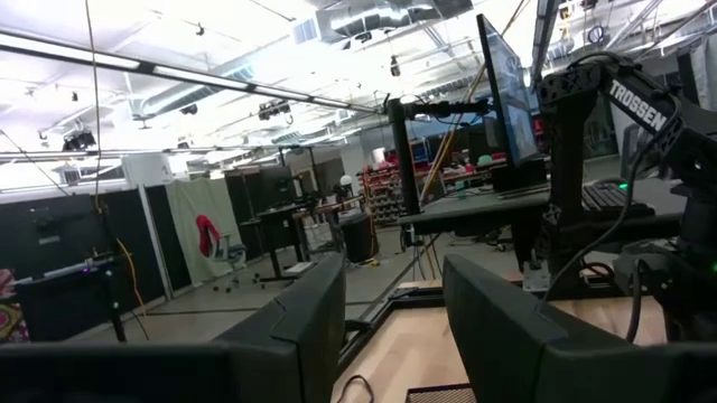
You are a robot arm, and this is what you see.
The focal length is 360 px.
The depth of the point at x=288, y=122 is 17.5ft.
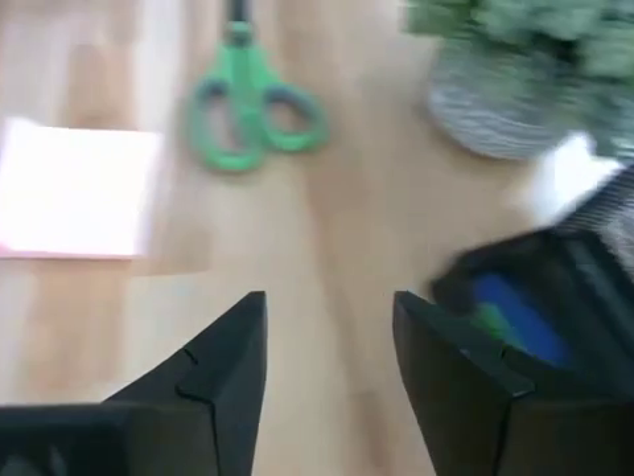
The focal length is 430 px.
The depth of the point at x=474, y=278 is 0.7ft.
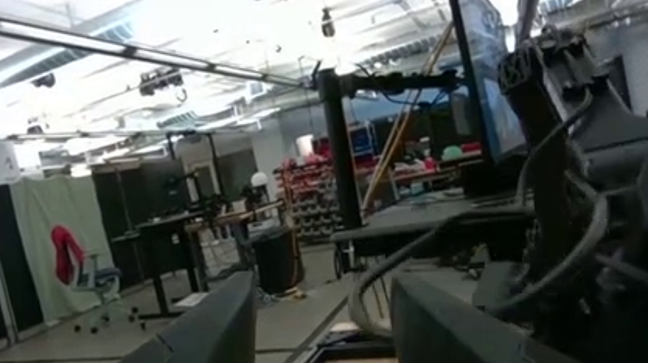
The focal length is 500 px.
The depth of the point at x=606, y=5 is 15.8ft.
